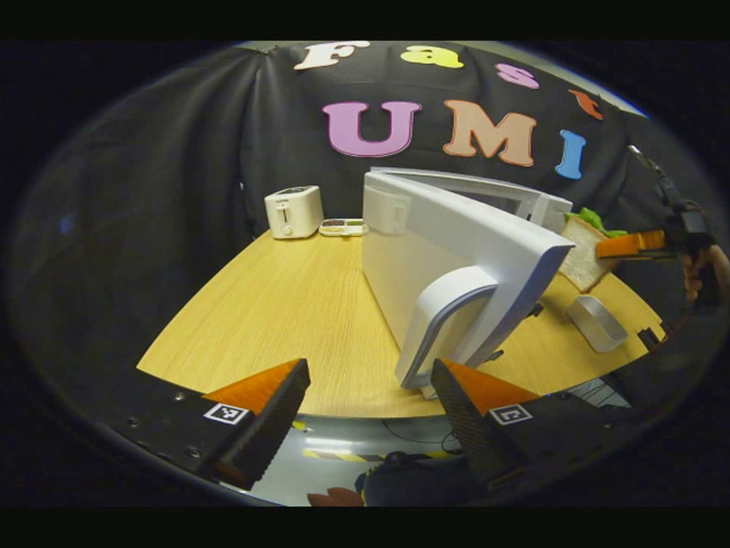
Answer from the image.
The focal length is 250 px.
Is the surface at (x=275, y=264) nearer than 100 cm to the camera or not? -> Yes.
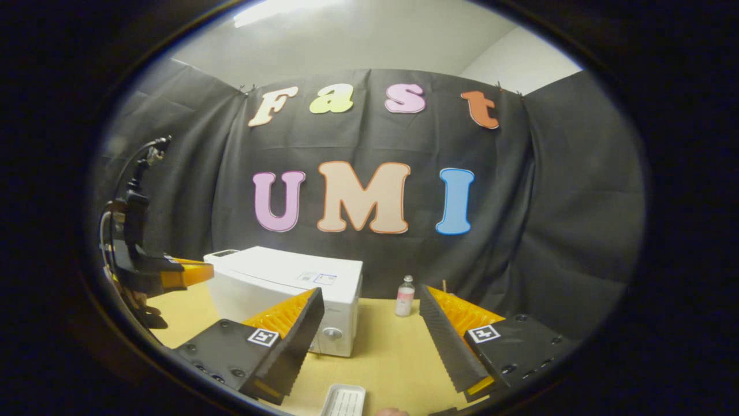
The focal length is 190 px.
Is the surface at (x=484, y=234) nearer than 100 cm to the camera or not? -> Yes.
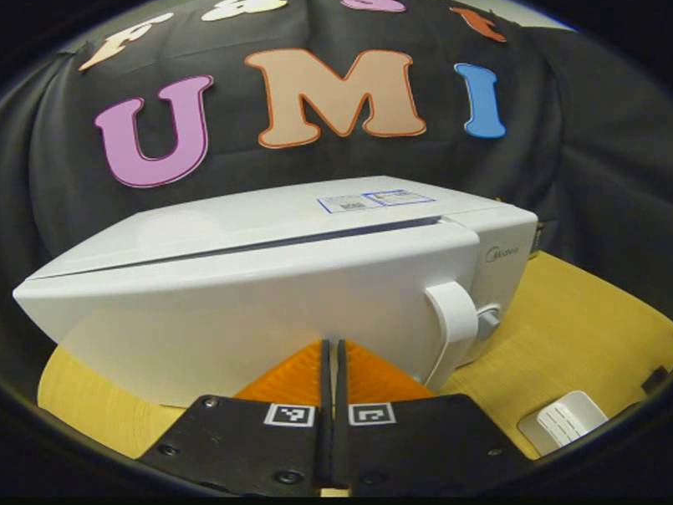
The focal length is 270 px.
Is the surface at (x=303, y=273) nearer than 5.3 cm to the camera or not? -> No.
